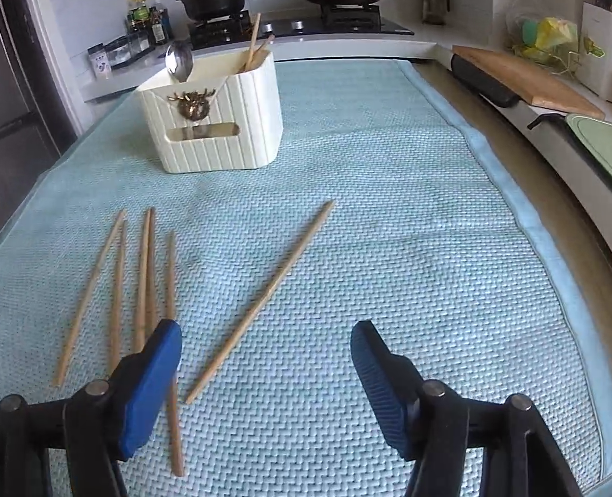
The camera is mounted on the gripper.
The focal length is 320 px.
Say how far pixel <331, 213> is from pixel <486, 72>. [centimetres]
45.1 cm
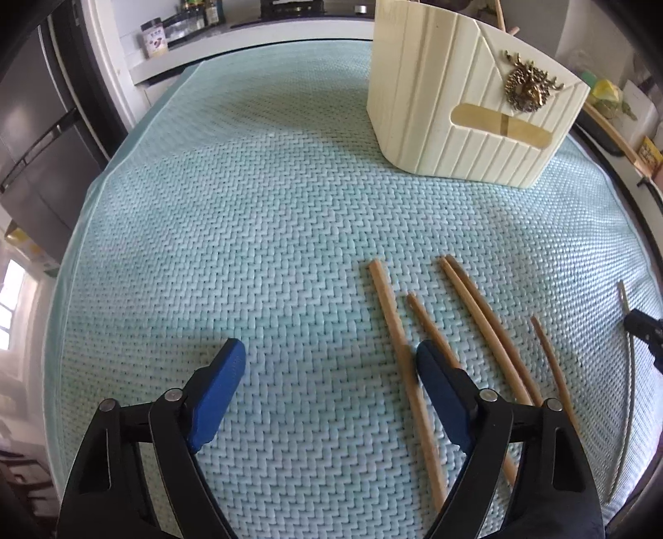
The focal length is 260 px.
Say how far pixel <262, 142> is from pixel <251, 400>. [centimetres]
19.1 cm
